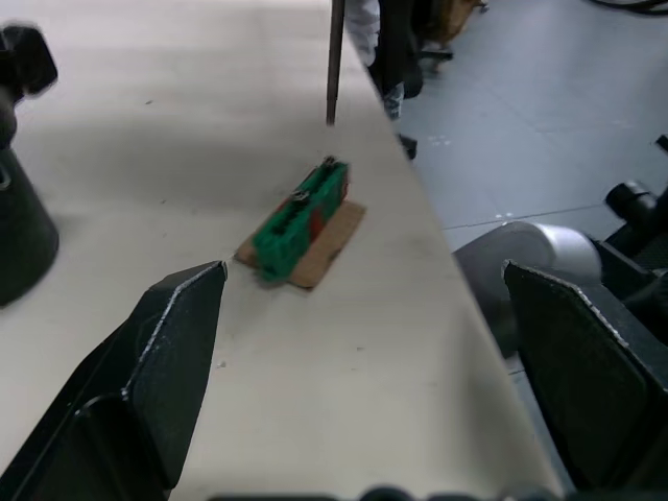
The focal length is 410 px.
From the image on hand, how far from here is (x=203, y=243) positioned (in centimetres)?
13.7

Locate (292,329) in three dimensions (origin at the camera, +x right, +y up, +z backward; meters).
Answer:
(-0.010, -0.025, -0.116)

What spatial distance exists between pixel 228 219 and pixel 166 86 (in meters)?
0.110

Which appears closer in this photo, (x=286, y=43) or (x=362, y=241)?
(x=362, y=241)

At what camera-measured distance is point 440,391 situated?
10.4 centimetres

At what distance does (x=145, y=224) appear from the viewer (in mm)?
141

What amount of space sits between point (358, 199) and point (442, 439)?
0.296 feet

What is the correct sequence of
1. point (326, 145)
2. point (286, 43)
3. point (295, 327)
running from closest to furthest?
point (295, 327)
point (326, 145)
point (286, 43)

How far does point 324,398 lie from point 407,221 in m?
0.074

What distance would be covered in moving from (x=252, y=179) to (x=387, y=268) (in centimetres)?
6.6

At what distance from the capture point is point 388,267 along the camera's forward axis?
0.134m

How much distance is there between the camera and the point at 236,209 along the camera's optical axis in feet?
0.493

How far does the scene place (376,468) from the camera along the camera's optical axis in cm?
9.1

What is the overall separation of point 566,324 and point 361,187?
0.330 feet

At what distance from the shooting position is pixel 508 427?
0.098 meters

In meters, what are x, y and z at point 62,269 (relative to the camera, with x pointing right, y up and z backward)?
(-0.082, -0.009, -0.125)

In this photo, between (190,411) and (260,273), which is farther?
(260,273)

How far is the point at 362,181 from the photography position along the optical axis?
16.6cm

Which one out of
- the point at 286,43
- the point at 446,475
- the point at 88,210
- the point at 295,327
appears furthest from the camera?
the point at 286,43

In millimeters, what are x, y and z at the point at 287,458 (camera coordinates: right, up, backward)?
(-9, -49, -91)

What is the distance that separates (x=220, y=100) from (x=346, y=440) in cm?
17.1

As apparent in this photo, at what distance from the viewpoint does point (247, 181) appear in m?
0.161

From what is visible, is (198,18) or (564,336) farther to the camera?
(198,18)
